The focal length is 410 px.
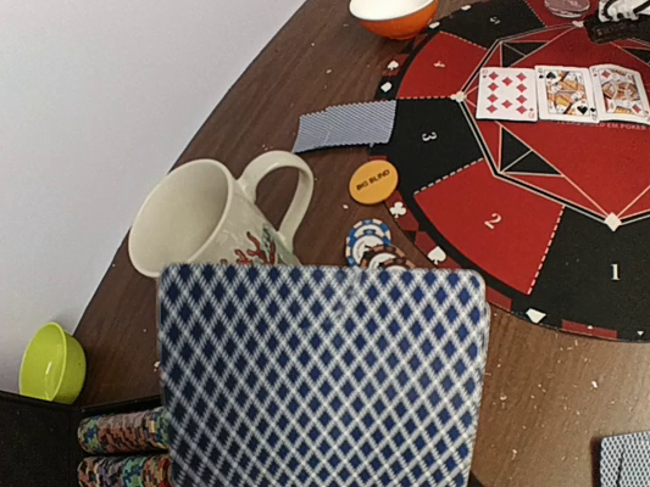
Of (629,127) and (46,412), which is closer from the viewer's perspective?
(629,127)

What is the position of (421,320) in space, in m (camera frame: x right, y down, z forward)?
(0.016, 0.013, 0.065)

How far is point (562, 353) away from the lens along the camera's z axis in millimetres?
255

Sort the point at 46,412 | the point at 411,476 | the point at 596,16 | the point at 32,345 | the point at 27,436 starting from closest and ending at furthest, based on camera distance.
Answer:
the point at 411,476 < the point at 596,16 < the point at 27,436 < the point at 46,412 < the point at 32,345

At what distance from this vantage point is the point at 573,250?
28.4 cm

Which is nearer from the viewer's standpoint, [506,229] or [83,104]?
[506,229]

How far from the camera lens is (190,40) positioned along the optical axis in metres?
0.511

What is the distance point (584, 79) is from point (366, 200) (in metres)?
0.274

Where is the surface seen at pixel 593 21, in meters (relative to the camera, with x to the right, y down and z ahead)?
(0.248, -0.212, 0.288)

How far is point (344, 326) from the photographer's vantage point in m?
0.065

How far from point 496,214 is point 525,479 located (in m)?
0.210

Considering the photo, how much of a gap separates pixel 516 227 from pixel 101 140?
47.6cm

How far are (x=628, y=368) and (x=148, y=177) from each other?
0.574m

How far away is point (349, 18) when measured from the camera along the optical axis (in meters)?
0.560

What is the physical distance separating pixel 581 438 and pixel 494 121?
0.971 ft

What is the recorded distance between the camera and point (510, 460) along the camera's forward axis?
0.235 metres

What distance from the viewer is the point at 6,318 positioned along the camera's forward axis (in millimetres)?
399

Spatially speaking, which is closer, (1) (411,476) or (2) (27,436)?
(1) (411,476)

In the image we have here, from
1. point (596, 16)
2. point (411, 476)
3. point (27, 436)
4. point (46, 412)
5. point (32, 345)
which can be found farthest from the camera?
point (32, 345)

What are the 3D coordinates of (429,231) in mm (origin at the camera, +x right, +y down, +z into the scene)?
(89, -10, 342)

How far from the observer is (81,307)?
18.88 inches

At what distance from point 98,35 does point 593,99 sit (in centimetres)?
56.3

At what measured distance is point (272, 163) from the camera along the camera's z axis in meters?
0.279
